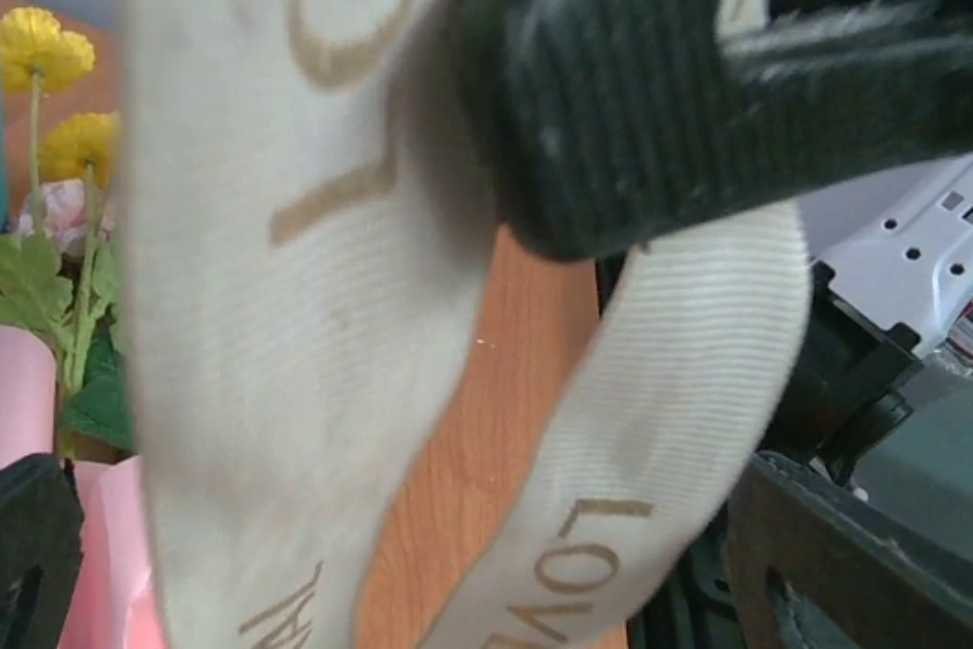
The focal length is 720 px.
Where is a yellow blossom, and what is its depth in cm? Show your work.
Pixel: (34, 48)
Endpoints: (45, 10), (45, 93)
Size in pixels = 93 - 10 = 83 px
Actual size: about 5.2 cm
Depth = focal length * actual size / size in pixels = 720 * 5.2 / 83 = 45.1 cm
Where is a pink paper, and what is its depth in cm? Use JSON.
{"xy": [0, 413], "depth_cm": 25.2}
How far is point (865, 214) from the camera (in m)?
0.67
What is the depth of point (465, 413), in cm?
43.7
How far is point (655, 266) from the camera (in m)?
0.06
